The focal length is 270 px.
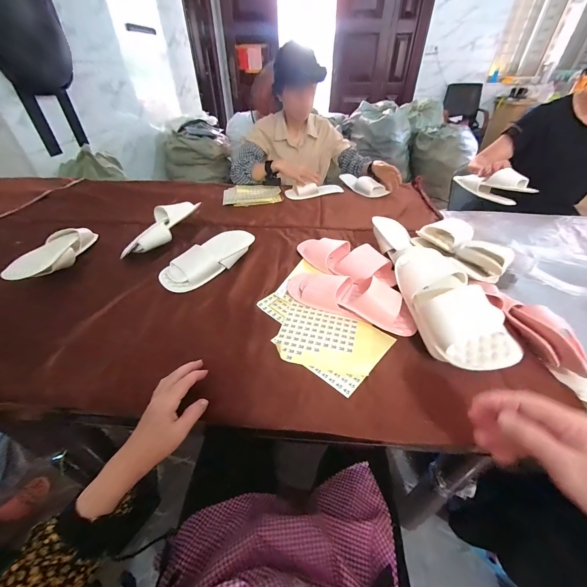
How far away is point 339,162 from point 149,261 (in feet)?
3.231

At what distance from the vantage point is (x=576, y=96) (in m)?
1.076

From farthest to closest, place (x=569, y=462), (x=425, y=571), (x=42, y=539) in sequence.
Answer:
(x=425, y=571), (x=42, y=539), (x=569, y=462)

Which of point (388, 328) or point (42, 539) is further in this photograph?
point (388, 328)

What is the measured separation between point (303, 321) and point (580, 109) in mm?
1510

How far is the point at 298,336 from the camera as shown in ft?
1.640

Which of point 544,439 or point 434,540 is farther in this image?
point 434,540

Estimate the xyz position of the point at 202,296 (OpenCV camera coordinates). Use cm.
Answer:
(-20.6, 0.8, 61.1)

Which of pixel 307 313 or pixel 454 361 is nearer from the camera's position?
pixel 454 361

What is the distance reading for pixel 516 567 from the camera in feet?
2.579

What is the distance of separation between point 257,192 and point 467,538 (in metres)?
1.401

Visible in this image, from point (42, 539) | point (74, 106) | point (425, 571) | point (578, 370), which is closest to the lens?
point (42, 539)

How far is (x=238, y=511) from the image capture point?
19.56 inches

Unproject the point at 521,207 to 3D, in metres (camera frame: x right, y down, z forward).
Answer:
(1.154, -0.434, 1.370)

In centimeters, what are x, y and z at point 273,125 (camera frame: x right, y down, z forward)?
(-8.4, -70.5, 113.2)

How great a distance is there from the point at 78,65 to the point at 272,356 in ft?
6.560

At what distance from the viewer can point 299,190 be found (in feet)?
3.267

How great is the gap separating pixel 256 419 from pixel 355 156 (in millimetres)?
1171

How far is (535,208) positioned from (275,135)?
1330mm

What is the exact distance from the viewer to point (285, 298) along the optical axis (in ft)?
1.885

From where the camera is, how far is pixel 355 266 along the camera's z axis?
0.609 metres

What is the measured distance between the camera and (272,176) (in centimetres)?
104.3

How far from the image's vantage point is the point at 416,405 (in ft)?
1.340
